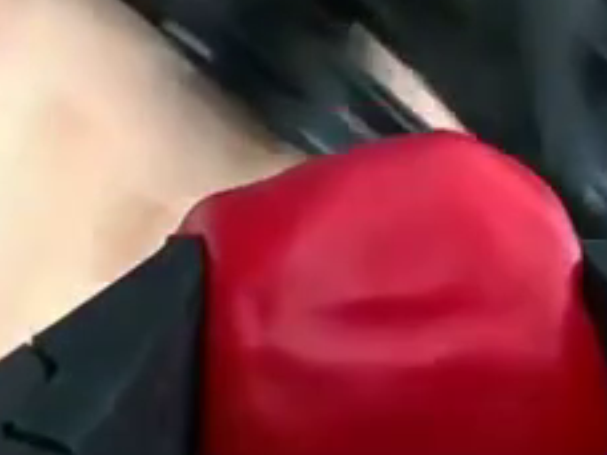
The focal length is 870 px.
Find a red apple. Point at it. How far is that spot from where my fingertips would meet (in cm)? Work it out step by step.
Where the fingertips would meet: at (391, 275), depth ≈ 10.9 cm
Red apple: at (403, 363), depth ≈ 8.8 cm
Ahead = object depth − fingertip depth = 8.8 − 10.9 = -2.1 cm
Right of the fingertips ≈ -0.1 cm
Down from the fingertips ≈ 0.5 cm
Total distance = √(ahead² + right² + down²) = √((-2.1)² + (-0.1)² + 0.5²) = 2.2 cm
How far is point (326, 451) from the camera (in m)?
0.09
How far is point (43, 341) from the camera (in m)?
0.08
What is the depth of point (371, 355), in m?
0.09
